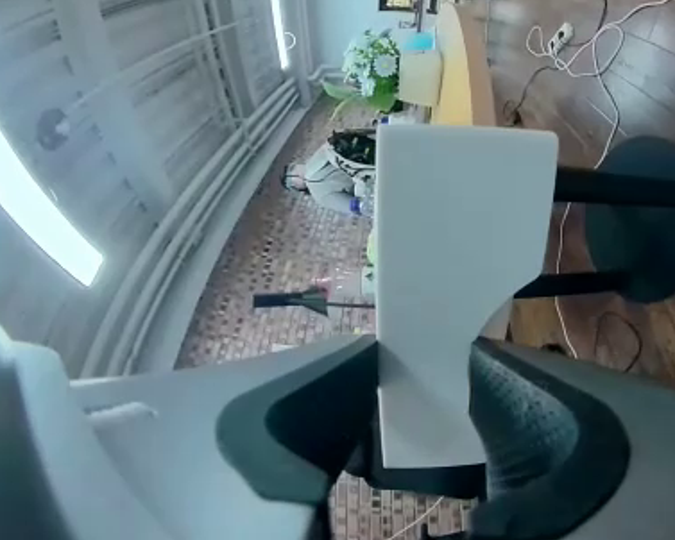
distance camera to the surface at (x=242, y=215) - 266 centimetres
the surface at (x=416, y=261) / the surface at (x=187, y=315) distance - 246 centimetres
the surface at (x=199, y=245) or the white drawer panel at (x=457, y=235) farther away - The surface at (x=199, y=245)
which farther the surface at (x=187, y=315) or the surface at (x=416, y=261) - The surface at (x=187, y=315)
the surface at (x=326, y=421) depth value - 8 centimetres
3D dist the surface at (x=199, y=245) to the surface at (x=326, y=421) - 272 centimetres
